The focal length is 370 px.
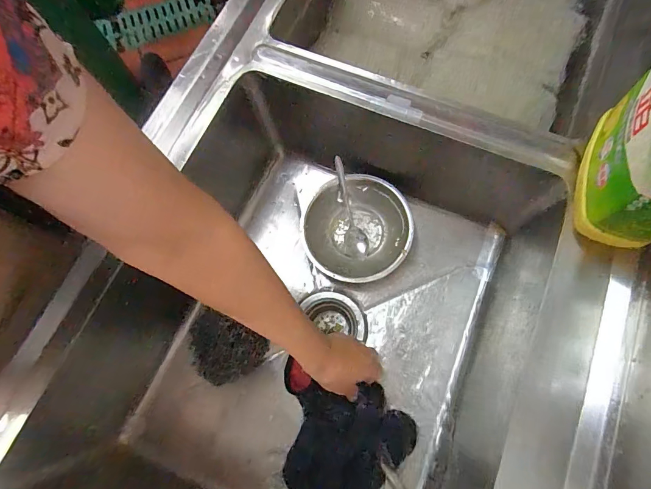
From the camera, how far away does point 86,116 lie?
213 millimetres

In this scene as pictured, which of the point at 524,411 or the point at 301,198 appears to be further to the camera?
the point at 301,198

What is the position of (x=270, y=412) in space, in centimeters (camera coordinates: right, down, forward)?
(-7.6, 23.9, 54.7)

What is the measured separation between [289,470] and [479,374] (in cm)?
29.2

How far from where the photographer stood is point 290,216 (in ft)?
2.000

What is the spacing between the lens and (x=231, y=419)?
0.545 metres

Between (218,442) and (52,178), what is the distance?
44.3 cm

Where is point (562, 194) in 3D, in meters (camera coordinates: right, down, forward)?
(0.276, -0.059, 0.401)

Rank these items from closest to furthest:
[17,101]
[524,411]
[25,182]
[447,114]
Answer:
1. [17,101]
2. [25,182]
3. [447,114]
4. [524,411]

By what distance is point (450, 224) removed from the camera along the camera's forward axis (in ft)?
1.882

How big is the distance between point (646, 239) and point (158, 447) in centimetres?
61.7

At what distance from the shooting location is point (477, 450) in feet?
1.559

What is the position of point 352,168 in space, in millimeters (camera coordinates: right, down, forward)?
(47, -126, 600)

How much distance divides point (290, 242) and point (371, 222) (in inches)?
5.41

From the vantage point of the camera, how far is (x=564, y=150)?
0.394m

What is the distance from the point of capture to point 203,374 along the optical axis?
537 mm

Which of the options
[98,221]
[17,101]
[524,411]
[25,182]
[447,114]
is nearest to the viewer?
[17,101]

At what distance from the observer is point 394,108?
426 mm

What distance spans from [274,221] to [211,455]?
0.343 meters

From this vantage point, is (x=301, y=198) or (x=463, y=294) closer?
(x=463, y=294)

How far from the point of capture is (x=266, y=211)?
0.613 meters

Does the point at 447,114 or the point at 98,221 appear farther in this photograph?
the point at 447,114

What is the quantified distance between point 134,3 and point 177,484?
170.5 cm
